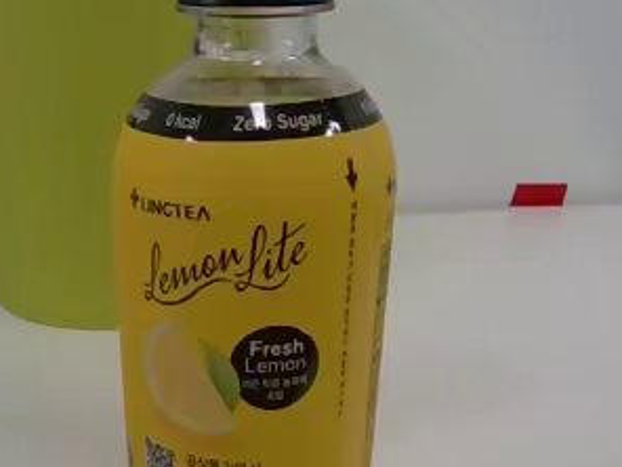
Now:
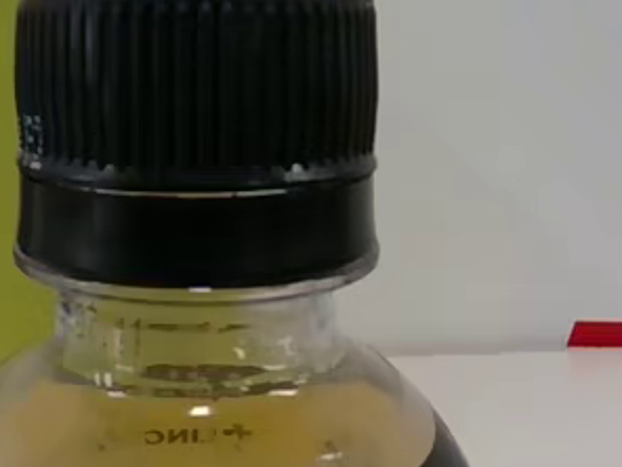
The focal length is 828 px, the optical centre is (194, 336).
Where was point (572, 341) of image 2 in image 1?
[514, 202]
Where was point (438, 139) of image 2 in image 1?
[395, 26]
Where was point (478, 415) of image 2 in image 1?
[430, 255]
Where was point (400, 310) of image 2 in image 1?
hidden
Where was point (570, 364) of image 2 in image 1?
[511, 219]
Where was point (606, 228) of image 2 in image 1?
[540, 100]
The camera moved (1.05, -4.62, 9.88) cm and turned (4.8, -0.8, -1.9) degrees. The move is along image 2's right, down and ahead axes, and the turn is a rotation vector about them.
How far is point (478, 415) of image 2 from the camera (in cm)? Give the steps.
In image 1: (430, 255)
Lens distortion: small
Without the rotation = (430, 255) rotated by (-4.8, 0.8, 1.9) degrees = (443, 332)
Shift in y = 332 - 415 = -83 px
Pixels from centre = 332 - 336 = -4 px
Depth = (focal length · move down - pixels from centre · move ahead) / shift = (828 · (-4.62) - (-4) · 9.88) / (-83) = (-3825.36 - (-39.52)) / (-83) = -3785.84 / (-83) = 45.6 cm
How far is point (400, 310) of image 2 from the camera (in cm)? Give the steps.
In image 1: hidden, so can't triangulate
Depth by eye ≈ 52.6 cm
